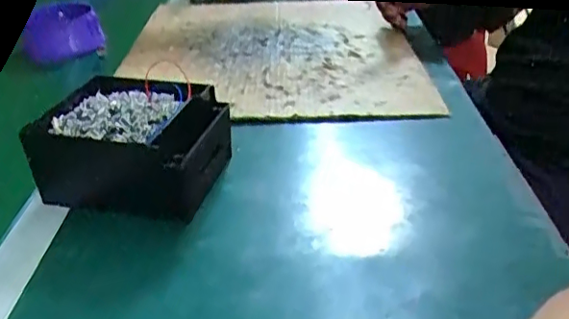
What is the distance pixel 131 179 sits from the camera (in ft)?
1.512

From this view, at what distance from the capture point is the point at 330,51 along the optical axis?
86.7 cm

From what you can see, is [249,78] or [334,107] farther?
[249,78]

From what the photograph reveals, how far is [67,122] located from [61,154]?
0.032 meters

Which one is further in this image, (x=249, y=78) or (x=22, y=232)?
(x=249, y=78)

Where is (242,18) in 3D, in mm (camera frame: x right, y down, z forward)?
(-78, -264, 1048)

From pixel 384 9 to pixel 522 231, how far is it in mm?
680

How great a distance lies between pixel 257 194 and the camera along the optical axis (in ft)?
1.685

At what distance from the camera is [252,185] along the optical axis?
0.523 m

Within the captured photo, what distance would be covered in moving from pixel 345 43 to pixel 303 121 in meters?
0.310

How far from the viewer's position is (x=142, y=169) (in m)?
0.453

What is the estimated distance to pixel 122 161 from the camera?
1.503ft

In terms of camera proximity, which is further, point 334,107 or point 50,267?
point 334,107

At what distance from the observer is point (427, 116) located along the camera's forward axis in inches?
25.01

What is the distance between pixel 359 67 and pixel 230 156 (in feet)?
1.046

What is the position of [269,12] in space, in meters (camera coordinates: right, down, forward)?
(-0.028, -0.276, 1.052)

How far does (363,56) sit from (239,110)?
278 mm

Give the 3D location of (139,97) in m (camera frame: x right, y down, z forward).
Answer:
(-0.136, -0.058, 0.527)

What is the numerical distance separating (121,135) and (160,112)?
0.160 feet

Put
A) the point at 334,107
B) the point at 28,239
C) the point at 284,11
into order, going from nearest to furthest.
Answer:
the point at 28,239 → the point at 334,107 → the point at 284,11

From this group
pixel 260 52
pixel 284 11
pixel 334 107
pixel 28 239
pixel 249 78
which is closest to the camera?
pixel 28 239

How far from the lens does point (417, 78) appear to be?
0.754 metres

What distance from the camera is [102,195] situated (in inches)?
18.69
